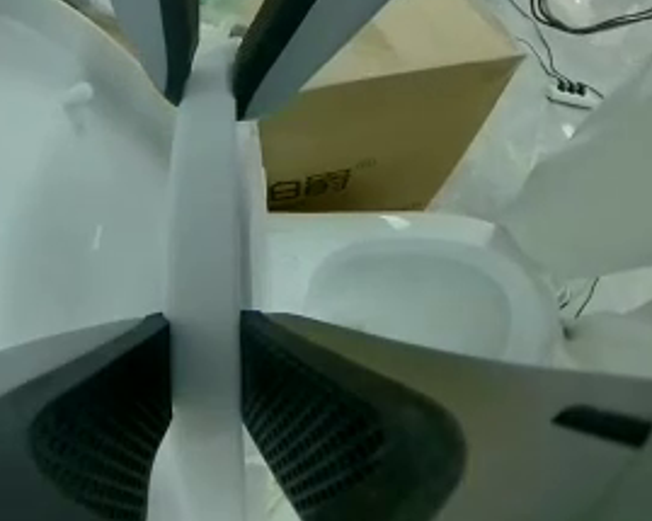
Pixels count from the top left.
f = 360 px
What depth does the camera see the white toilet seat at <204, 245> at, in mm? That's 108 mm.
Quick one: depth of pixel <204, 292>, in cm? I'd say 11 cm.
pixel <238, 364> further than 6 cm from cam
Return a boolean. true
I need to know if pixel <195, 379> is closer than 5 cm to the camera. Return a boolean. false
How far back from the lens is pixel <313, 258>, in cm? 59 cm.
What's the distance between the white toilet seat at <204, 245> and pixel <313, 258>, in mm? Just about 481 mm.
